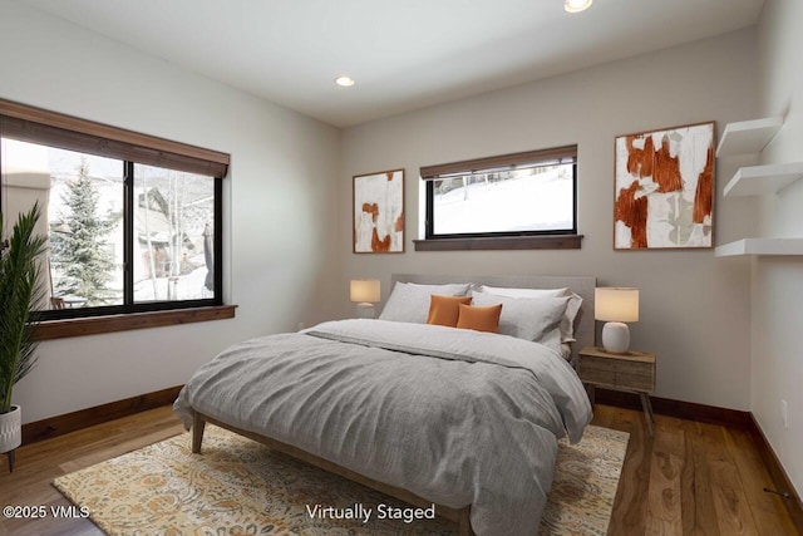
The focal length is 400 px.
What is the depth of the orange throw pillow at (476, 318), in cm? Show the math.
Opposite edges: (457, 318), (500, 318)
Real size: about 29.5 cm
Apparent size = 500 - 457 = 43 px
Distance = focal length * real size / apparent size = 400 * 29.5 / 43 = 274.4 cm
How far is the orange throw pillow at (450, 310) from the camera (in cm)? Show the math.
Opposite edges: (429, 303), (470, 303)
Real size: about 31.0 cm
Apparent size = 470 - 429 = 41 px
Distance = focal length * real size / apparent size = 400 * 31.0 / 41 = 302.4 cm
